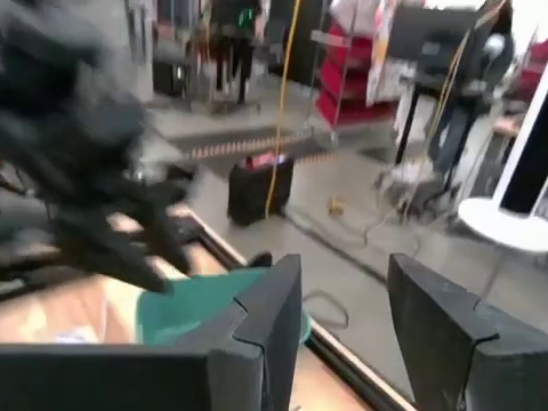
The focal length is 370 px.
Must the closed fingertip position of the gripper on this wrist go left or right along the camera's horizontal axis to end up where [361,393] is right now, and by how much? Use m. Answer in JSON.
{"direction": "right", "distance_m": 0.092}

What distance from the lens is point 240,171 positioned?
2.292 metres

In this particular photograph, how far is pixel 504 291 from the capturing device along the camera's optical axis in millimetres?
2118

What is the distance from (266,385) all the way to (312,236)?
7.944 feet

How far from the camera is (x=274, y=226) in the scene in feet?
8.315

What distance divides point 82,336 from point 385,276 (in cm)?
189.3

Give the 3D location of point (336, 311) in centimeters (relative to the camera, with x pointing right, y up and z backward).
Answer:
(31.9, -53.6, -185.4)

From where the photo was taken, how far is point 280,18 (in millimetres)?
5199

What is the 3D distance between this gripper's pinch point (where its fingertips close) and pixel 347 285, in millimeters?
2019

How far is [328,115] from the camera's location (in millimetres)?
4176

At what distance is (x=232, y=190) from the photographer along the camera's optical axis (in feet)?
7.826

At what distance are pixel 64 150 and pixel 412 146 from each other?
3916mm

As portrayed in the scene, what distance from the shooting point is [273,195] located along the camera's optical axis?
2599 mm

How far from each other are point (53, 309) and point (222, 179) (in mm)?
2563

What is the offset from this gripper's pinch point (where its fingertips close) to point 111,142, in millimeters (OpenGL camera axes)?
(-135, 64, -165)

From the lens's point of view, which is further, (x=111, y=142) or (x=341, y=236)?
(x=341, y=236)

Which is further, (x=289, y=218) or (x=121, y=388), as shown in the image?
(x=289, y=218)

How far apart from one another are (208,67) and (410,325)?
17.711ft

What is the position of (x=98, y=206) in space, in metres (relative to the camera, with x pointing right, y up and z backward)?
(-0.125, 0.000, -0.278)

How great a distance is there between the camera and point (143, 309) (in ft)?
1.605

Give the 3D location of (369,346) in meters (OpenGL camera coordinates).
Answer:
(0.441, -0.650, -1.664)

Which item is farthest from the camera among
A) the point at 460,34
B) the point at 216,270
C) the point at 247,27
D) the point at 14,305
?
the point at 247,27

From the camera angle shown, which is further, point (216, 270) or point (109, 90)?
point (216, 270)

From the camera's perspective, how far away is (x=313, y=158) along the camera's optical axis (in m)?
3.847

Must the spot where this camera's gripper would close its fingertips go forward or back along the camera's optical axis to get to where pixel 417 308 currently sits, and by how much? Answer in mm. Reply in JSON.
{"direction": "back", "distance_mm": 29}

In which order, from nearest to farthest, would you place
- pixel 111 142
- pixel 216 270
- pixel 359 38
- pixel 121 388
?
pixel 121 388, pixel 111 142, pixel 216 270, pixel 359 38

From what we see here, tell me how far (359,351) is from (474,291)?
94.0 cm
